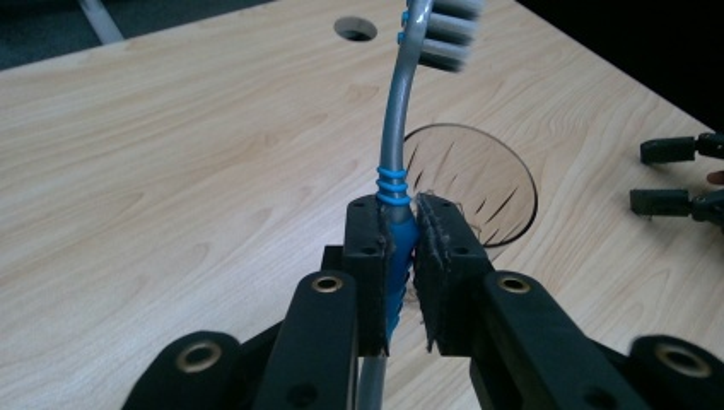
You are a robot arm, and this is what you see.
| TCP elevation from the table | 145 mm. |
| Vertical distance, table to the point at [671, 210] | 26 mm. |
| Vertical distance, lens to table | 240 mm. |
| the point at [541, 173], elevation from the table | 0 mm. |
